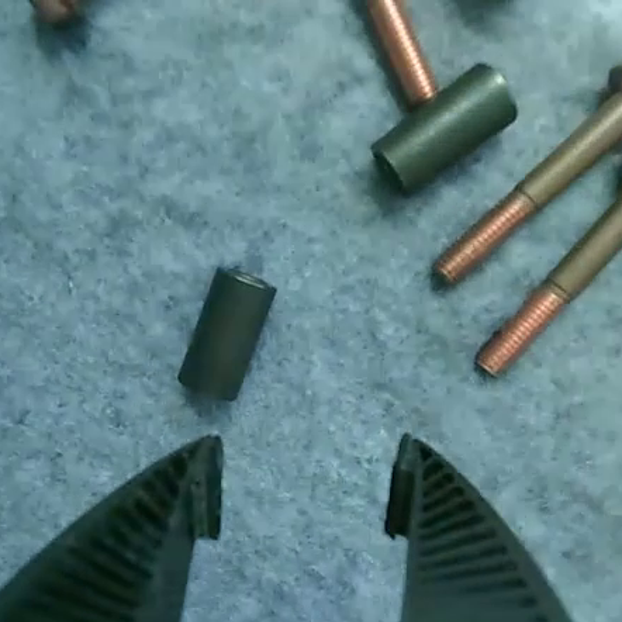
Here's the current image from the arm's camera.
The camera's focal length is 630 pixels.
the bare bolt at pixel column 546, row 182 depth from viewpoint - 165 millimeters
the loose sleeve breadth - 17 millimeters
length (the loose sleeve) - 36 millimeters
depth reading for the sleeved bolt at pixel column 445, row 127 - 160 millimeters
